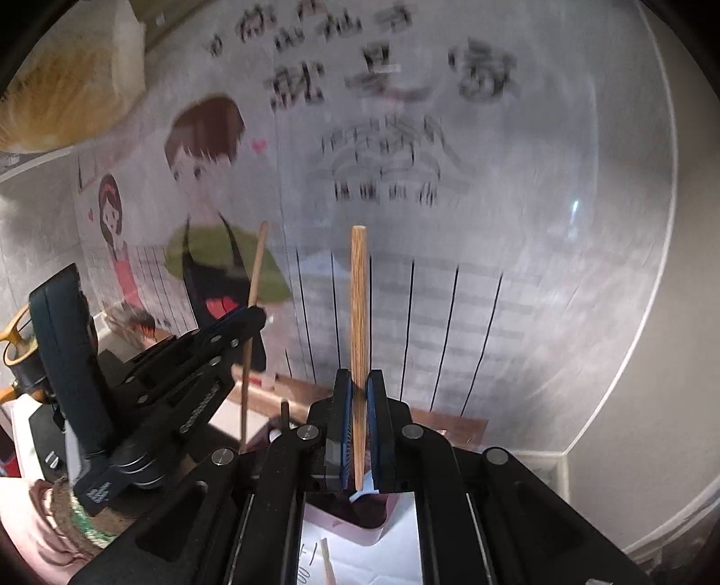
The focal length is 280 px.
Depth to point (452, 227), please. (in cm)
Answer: 21.8 centimetres
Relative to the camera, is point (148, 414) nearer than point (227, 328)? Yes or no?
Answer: Yes
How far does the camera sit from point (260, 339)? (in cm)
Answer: 37.5 centimetres
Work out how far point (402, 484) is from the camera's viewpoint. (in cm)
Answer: 6.6 centimetres
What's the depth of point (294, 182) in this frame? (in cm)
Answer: 24.8 centimetres
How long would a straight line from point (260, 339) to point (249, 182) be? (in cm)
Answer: 21.4 centimetres
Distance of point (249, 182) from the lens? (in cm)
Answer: 26.4 centimetres
